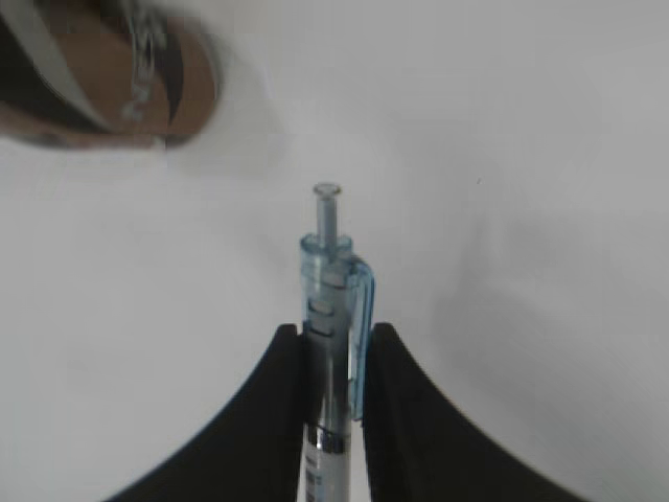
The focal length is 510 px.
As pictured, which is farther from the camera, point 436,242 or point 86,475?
point 86,475

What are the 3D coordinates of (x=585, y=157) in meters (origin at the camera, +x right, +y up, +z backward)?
(0.096, 0.029, -0.200)

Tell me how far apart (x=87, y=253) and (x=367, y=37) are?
170 millimetres

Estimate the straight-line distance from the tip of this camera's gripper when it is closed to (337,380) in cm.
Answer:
1.3

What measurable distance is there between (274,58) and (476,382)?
165 millimetres

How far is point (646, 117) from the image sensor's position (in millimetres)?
193

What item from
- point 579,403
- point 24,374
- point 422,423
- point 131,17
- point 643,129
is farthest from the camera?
point 24,374

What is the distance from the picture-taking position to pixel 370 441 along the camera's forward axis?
4.02 inches

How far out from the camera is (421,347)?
0.752ft

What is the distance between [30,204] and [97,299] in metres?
0.057

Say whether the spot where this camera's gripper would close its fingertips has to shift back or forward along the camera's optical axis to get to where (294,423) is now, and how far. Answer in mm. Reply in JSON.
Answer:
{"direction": "back", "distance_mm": 32}

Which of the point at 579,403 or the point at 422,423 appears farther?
the point at 579,403

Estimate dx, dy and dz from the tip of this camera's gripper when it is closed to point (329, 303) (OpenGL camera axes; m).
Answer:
(0.000, 0.011, 0.018)

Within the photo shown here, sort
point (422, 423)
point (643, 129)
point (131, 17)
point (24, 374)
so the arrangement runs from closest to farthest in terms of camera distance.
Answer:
point (422, 423) < point (131, 17) < point (643, 129) < point (24, 374)

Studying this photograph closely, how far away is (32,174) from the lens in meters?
0.254

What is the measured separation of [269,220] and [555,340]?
0.133 meters

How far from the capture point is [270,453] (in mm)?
70

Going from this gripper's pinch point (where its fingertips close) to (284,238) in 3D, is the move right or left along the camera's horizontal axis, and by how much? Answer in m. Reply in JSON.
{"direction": "left", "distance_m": 0.023}

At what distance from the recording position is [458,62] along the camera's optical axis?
0.664 ft

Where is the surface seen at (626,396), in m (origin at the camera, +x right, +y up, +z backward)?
(0.119, -0.068, -0.213)

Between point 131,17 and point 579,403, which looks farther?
point 579,403

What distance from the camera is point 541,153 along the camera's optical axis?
20.3 cm

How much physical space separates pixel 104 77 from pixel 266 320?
13.0 cm

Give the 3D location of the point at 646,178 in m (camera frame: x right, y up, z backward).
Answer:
(0.118, 0.020, -0.197)

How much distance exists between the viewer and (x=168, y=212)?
0.243 m

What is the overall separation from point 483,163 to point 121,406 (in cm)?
21.8

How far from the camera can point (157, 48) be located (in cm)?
17.4
